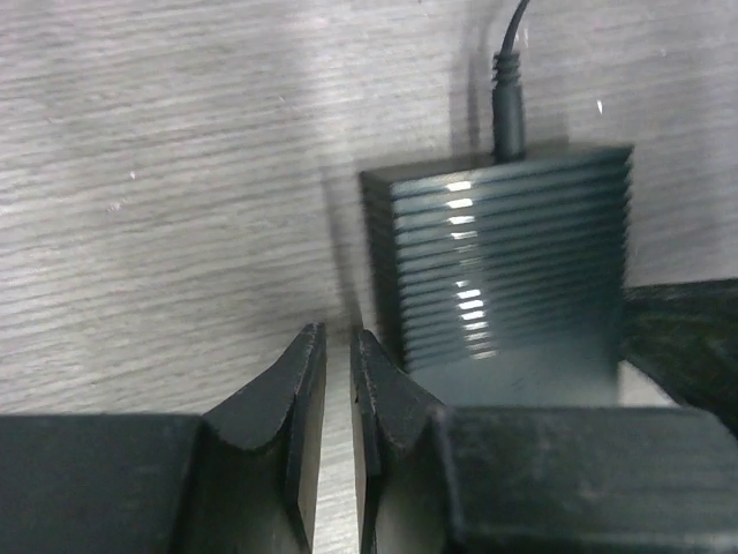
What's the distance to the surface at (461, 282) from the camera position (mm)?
about 126 millimetres

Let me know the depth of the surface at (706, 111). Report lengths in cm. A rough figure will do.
about 16 centimetres

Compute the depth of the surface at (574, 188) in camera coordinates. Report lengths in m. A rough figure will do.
about 0.13 metres

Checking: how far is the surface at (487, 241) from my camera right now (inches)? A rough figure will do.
about 5 inches

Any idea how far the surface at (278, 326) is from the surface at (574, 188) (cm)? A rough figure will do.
about 9 centimetres

